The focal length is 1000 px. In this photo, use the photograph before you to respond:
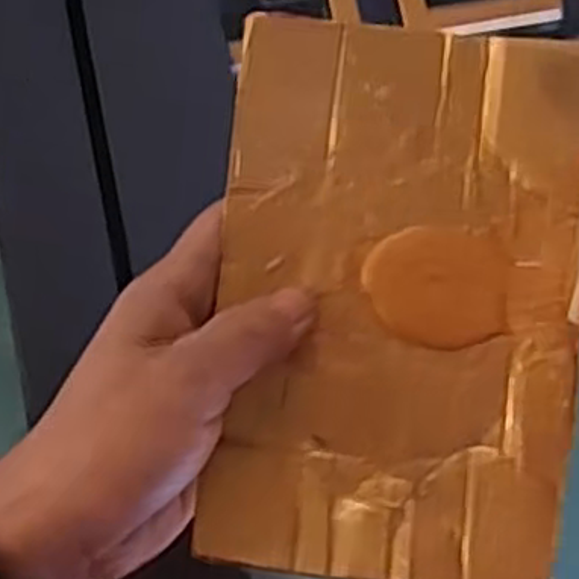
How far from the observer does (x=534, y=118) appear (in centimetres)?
31.5

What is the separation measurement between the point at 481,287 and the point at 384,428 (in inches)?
2.10

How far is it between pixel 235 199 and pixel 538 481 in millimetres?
126

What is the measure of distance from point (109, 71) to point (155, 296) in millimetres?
252

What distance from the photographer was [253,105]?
0.311 metres

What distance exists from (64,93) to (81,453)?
0.284m

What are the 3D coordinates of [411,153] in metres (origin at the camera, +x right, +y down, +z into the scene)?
(0.038, -0.043, 0.317)

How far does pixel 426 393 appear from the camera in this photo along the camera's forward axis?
316mm

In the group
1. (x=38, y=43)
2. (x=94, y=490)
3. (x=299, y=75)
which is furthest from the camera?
(x=38, y=43)

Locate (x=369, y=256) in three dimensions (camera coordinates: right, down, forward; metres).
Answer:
(0.025, -0.010, 0.317)

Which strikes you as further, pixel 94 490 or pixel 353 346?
pixel 353 346

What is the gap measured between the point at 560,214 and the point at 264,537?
0.134m

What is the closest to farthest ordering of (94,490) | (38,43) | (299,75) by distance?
(94,490) < (299,75) < (38,43)

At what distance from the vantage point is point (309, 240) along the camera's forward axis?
318 mm

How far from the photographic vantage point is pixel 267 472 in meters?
0.311

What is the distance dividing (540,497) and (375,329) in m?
0.070

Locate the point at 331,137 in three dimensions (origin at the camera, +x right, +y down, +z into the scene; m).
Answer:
(0.013, -0.048, 0.316)

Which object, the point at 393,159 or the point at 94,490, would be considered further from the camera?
the point at 393,159

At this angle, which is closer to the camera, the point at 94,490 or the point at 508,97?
the point at 94,490

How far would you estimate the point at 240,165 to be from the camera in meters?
0.314

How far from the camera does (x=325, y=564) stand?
0.989 feet

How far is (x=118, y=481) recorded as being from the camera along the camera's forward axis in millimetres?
271

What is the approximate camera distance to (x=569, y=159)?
1.028ft
